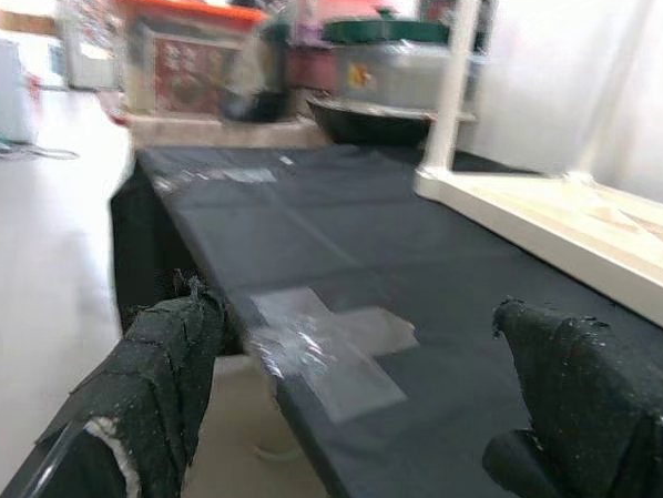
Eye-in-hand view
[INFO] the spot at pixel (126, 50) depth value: 106 cm
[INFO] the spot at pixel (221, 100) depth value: 115 cm
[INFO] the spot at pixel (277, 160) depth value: 81 cm
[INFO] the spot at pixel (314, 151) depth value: 90 cm
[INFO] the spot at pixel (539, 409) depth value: 9 cm
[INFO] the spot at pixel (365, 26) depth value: 99 cm
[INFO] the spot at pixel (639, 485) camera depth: 6 cm
